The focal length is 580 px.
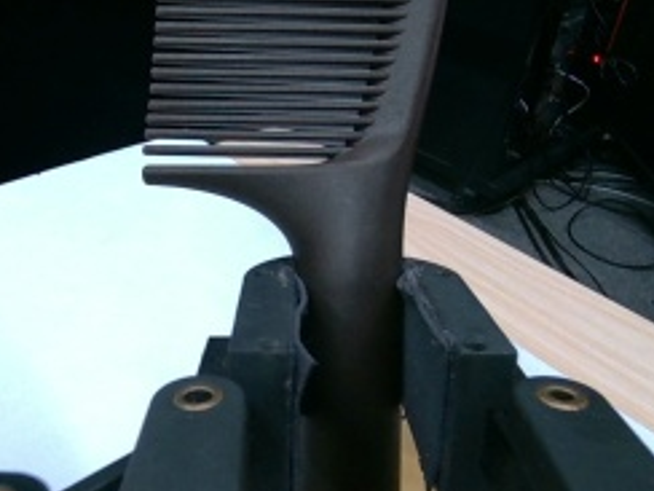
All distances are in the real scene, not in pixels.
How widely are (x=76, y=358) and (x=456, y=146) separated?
4.735ft

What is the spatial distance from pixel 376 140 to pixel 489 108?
4.923 feet

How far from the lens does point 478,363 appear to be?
0.073 meters

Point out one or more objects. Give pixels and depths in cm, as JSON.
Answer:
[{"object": "dark comb", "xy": [341, 221], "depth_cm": 8.7}]

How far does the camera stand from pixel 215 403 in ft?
0.211

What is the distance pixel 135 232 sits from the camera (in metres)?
0.348

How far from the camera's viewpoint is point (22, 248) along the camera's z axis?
33.0cm

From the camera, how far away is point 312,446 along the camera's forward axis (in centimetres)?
8.7

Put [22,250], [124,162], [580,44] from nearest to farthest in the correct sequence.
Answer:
[22,250], [124,162], [580,44]

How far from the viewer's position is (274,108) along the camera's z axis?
0.090 meters

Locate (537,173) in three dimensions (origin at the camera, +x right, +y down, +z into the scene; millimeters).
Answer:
(584, -200, 1664)

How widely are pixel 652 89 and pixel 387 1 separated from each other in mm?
1680

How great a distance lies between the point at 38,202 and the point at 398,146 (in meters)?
0.343

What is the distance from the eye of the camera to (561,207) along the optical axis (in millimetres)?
1637

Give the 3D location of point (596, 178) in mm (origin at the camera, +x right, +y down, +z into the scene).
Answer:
(797, -197, 1777)

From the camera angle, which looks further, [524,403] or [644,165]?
[644,165]

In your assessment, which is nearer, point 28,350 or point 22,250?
point 28,350

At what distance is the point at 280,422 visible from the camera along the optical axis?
71 millimetres
